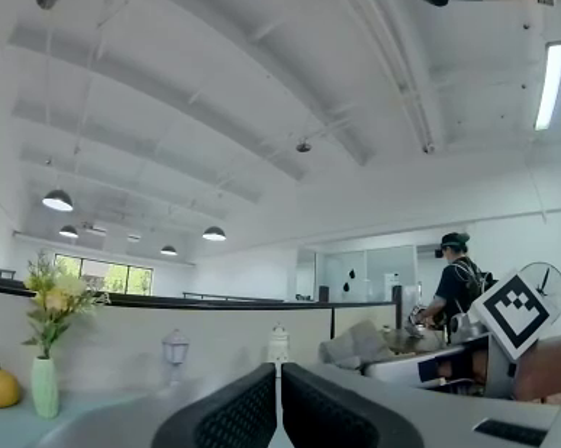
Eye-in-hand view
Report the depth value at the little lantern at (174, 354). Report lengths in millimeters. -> The depth of the little lantern at (174, 354) is 441 mm.
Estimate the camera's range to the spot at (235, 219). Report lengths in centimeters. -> From where the picture was taken, the spot at (235, 219) is about 590.4 cm away.
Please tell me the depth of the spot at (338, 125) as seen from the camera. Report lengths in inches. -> Looking through the camera, the spot at (338, 125) is about 117.8 in away.
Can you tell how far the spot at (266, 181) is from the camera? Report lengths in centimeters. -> Along the camera's viewing axis, the spot at (266, 181) is 492.5 cm out.
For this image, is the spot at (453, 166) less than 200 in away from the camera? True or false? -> true
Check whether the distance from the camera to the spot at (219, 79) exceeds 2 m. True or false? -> true
